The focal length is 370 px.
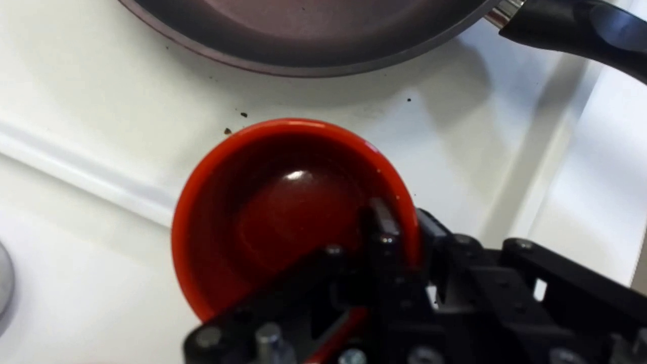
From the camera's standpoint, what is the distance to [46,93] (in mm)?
277

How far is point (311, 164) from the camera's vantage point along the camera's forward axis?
195mm

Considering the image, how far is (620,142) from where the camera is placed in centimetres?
27.9

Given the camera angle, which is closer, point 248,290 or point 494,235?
point 248,290

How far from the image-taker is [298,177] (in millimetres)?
197

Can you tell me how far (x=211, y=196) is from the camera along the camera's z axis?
0.16 m

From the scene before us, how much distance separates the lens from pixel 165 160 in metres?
0.28

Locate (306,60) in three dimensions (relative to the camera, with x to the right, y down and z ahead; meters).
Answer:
(-0.012, -0.081, 0.245)

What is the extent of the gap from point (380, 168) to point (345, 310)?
55mm

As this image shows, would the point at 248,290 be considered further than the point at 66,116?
No

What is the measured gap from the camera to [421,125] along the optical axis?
277mm

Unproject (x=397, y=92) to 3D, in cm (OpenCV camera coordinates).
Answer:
(5.4, -6.7, 27.6)

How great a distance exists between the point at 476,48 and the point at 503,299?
23.4 centimetres

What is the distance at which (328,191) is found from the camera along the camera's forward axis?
198 mm

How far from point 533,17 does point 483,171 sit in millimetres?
106

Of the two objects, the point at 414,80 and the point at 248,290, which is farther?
the point at 414,80

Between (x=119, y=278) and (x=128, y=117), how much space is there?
4.78 inches
